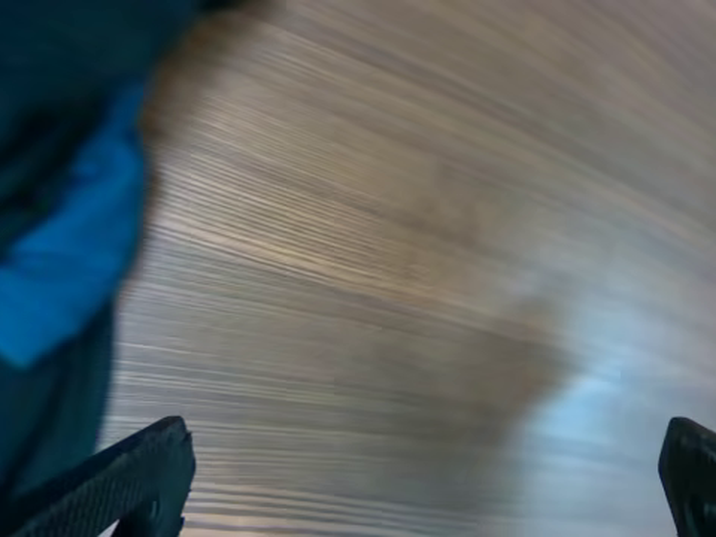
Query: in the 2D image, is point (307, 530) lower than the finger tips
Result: Yes.
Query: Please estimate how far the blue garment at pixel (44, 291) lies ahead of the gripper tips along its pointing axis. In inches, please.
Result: It's 4.1in.
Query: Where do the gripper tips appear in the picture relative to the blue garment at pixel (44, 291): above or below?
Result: In the picture, the gripper tips are below the blue garment at pixel (44, 291).
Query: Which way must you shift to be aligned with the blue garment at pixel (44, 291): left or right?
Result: Left, as far as I can tell.
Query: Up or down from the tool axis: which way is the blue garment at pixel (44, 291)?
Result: It's down in the gripper's frame.
